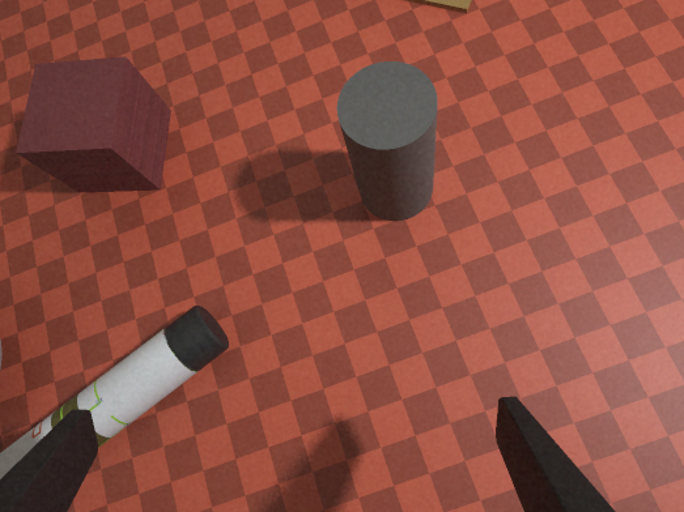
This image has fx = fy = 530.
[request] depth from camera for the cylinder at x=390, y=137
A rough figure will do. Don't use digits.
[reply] fourteen centimetres
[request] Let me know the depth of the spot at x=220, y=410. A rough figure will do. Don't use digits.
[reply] eighteen centimetres
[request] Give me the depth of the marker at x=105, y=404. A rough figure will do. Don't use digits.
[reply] seventeen centimetres
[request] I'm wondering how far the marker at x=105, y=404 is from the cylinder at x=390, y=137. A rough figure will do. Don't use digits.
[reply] twelve centimetres
